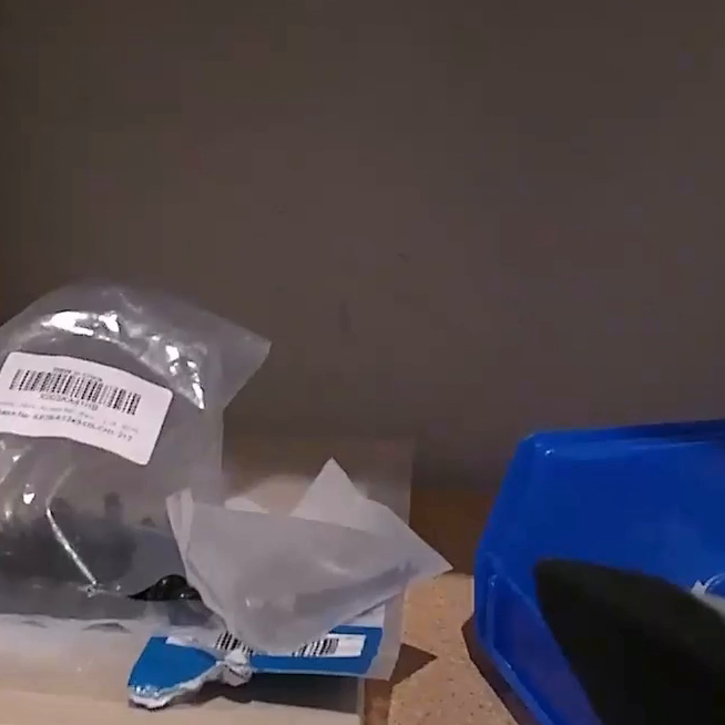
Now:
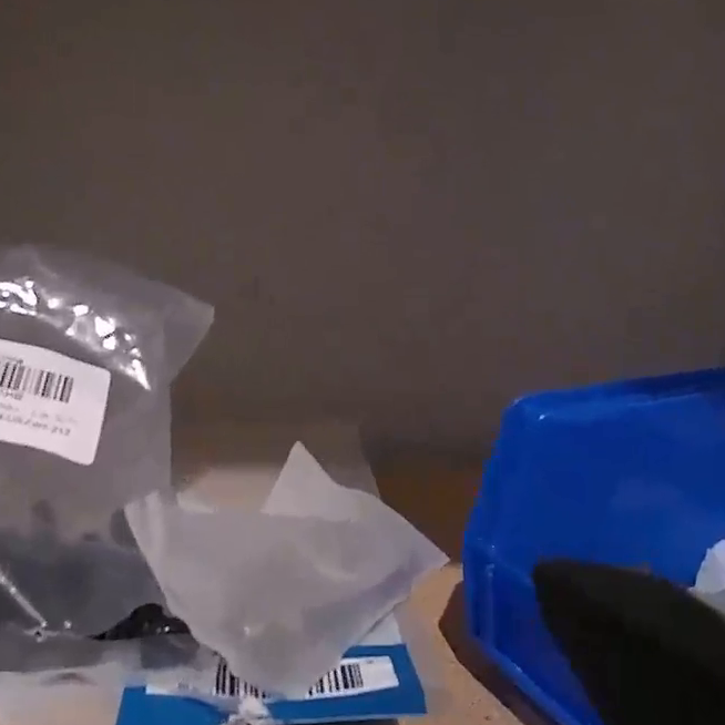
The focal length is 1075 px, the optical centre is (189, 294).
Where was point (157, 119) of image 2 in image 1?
[262, 165]
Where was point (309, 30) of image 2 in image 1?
[400, 91]
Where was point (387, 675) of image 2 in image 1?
[356, 647]
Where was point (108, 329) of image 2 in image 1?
[174, 357]
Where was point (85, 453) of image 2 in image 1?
[142, 456]
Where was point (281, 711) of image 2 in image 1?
[257, 662]
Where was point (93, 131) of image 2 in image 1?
[205, 174]
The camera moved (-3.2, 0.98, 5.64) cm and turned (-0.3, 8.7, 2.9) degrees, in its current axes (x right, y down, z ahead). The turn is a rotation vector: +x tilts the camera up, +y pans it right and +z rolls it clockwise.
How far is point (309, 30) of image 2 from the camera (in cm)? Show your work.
Same point in image 1: (400, 91)
Lens distortion: small
Corrected for the turn = (400, 91) rotated by (0.3, -8.7, -2.9) degrees = (224, 83)
Shift in x = 224 - 309 = -85 px
Pixels from centre = 224 - 189 = 35 px
Depth = (focal length * move right - pixels from centre * move ahead) / shift = (1075 * (-3.2) - 35 * 5.64) / (-85) = (-3440 - 197.4) / (-85) = -3637.4 / (-85) = 42.8 cm
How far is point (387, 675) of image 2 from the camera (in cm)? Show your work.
Same point in image 1: (356, 647)
Lens distortion: small
Corrected for the turn = (356, 647) rotated by (0.3, -8.7, -2.9) degrees = (209, 632)
Shift in x = 209 - 387 = -178 px
Pixels from centre = 209 - 189 = 20 px
Depth = (focal length * move right - pixels from centre * move ahead) / shift = (1075 * (-3.2) - 20 * 5.64) / (-178) = (-3440 - 112.8) / (-178) = -3552.8 / (-178) = 20.0 cm
